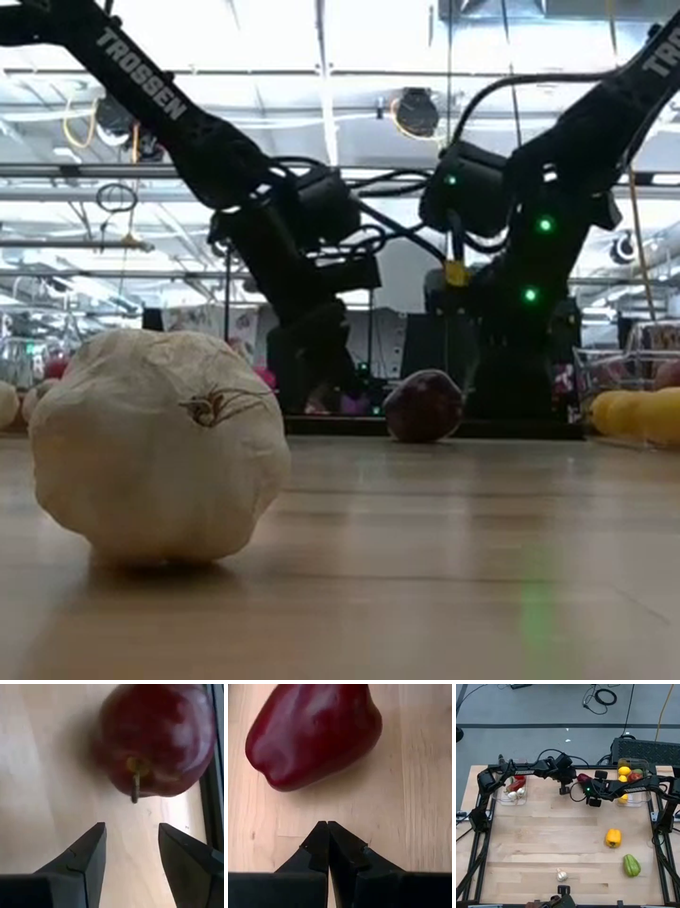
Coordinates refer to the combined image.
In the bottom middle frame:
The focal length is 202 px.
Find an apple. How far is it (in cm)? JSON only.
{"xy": [315, 734], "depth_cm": 11.0}
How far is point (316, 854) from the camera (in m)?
0.068
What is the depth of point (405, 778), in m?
0.149
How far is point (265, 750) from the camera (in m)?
0.121
